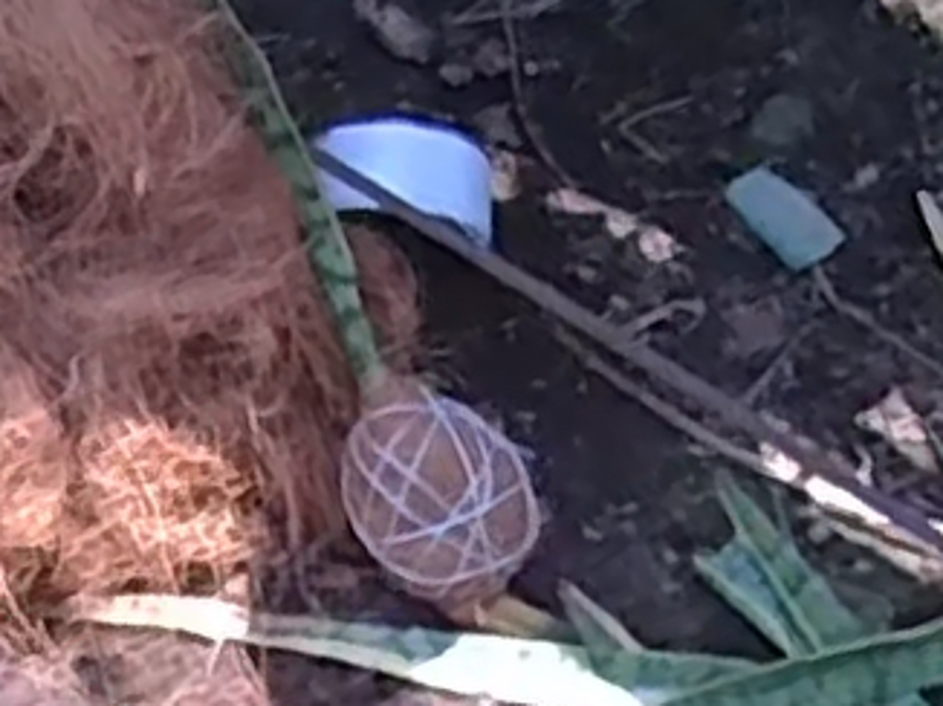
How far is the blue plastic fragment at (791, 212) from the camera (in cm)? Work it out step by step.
Endpoints: (741, 174), (827, 259)
Actual span ≈ 5.8 cm
Span in pixels = √((827 − 741)² + (259 − 174)²) = 121 px
Focal length ≈ 1670 px
Depth = focal length × actual span / span in pixels = 1670 × 5.8 / 121 = 80.0 cm
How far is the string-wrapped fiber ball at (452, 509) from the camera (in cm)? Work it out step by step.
Endpoints: (346, 436), (527, 558)
Actual span ≈ 8.6 cm
Span in pixels = √((527 − 346)² + (558 − 436)²) = 218 px
Depth = focal length × actual span / span in pixels = 1670 × 8.6 / 218 = 65.9 cm
